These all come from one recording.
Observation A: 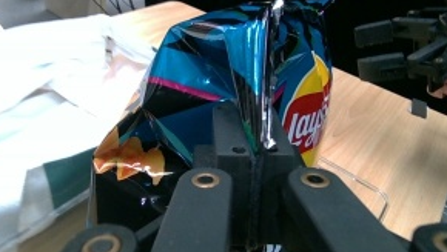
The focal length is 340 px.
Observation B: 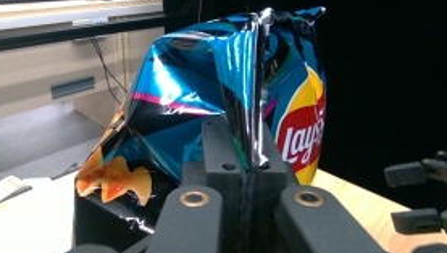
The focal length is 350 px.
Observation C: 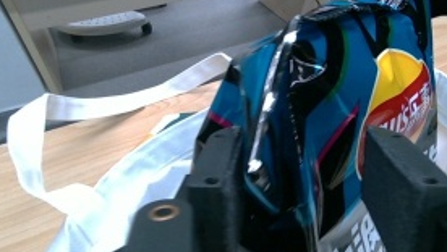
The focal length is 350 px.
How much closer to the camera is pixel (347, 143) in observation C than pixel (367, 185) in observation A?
27.8 cm.

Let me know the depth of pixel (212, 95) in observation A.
Approx. 12.3 cm.

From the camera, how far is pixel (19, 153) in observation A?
Approx. 32.4 cm.

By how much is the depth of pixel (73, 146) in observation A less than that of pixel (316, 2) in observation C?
121.8 cm.

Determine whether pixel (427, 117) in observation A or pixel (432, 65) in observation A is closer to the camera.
Pixel (432, 65) in observation A.

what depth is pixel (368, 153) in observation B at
Approx. 138.6 cm.

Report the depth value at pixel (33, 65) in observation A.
Approx. 36.1 cm.

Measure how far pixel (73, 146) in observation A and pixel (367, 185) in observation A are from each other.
Approx. 31.8 cm.

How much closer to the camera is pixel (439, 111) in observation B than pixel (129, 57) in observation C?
48.3 cm.

